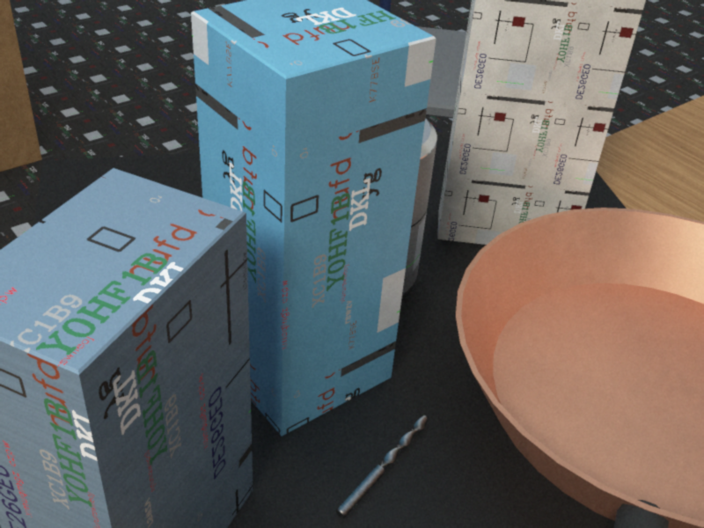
Give me the range from the camera to the spot at pixel column 649, row 60. Use a full sentence. Answer: The z-distance from the camera to the spot at pixel column 649, row 60 is 122.6 inches.
Please report the distance between the lens and the spot at pixel column 12, row 494. Use a full sentence. Answer: The distance between the lens and the spot at pixel column 12, row 494 is 11.5 inches.
Give the 3D distance separating the box at column 314, row 184 and the spot at pixel column 649, row 60. Use a full sentence. Answer: The straight-line distance between the box at column 314, row 184 and the spot at pixel column 649, row 60 is 122.1 inches.
How do the box at column 314, row 184 and the spot at pixel column 657, row 83 compare, which is closer to the camera? Use a full sentence. Answer: Between the spot at pixel column 657, row 83 and the box at column 314, row 184, the nearer to the camera turns out to be the box at column 314, row 184.
Roughly how far is the spot at pixel column 328, row 225 from the spot at pixel column 657, row 83 in the actual scene? Use a full sentence. Answer: Taking depth into account, the spot at pixel column 328, row 225 and the spot at pixel column 657, row 83 are 114.4 inches apart.
Depth to the spot at pixel column 245, row 401, please. Use a full sentence. Answer: The distance between the lens and the spot at pixel column 245, row 401 is 13.7 inches.
